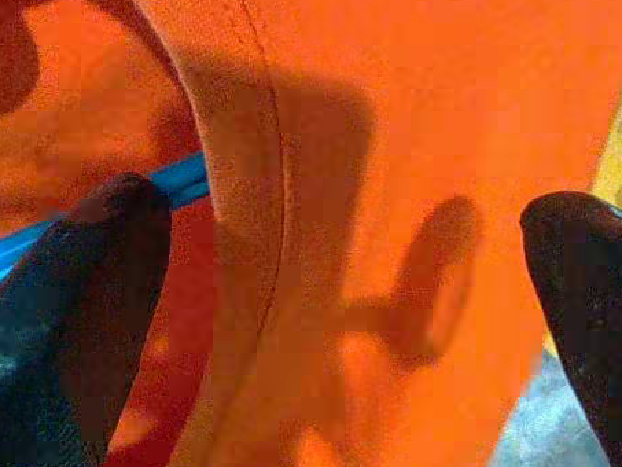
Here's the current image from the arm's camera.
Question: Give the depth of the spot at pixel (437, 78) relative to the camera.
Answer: 10.9 cm

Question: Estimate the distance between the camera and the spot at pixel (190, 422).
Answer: 10.1 cm

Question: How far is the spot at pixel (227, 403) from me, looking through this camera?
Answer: 10.4 cm

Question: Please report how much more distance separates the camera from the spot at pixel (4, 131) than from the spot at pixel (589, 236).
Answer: 2.4 cm

